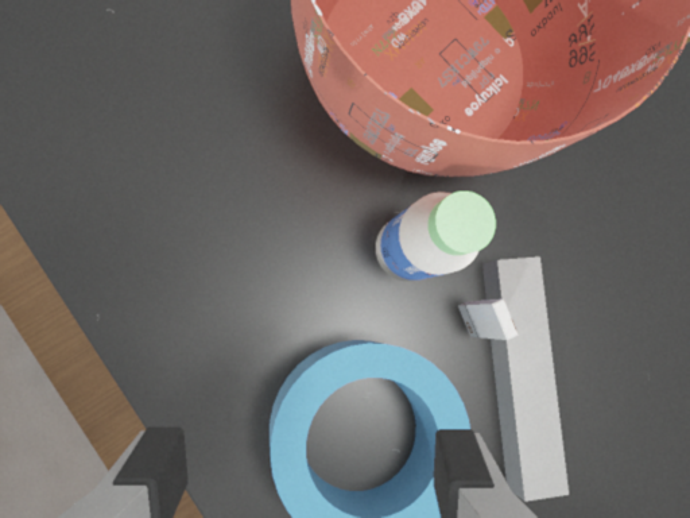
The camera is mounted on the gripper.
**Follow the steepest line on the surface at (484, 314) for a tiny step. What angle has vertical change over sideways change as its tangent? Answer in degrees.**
90 deg

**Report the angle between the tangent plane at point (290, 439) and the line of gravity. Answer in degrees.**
90 deg

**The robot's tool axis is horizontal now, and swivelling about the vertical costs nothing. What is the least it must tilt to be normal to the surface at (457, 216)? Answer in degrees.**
90 deg

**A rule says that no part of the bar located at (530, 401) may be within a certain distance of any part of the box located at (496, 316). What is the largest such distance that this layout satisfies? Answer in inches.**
0.3 inches

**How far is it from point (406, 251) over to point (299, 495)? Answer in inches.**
5.7 inches

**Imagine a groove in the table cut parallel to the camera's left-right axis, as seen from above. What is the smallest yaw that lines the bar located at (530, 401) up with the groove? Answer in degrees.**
85 deg

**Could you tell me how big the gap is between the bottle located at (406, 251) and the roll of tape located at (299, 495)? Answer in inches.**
1.7 inches

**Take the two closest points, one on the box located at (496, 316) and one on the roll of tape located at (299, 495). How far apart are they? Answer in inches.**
1.6 inches

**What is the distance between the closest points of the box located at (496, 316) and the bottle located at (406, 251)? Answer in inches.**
1.1 inches

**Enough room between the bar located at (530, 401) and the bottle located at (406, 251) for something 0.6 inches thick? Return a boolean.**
true

